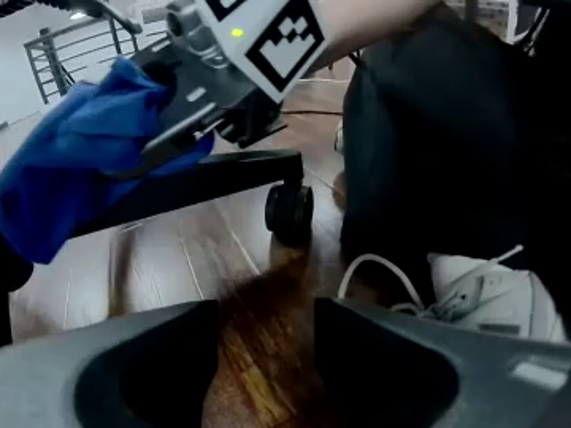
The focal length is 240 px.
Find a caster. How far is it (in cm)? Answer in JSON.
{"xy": [291, 203], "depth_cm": 23.8}
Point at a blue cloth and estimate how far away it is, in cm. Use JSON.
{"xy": [51, 189], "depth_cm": 11.2}
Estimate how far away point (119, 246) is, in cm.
29.7
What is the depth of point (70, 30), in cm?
191.6
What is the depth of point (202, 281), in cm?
23.9
